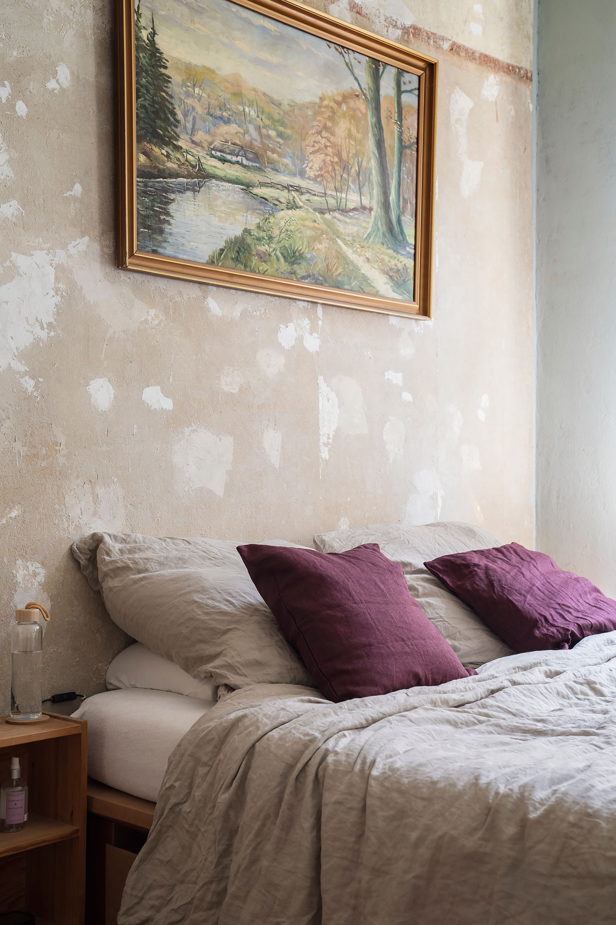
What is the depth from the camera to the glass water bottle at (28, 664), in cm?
189.2
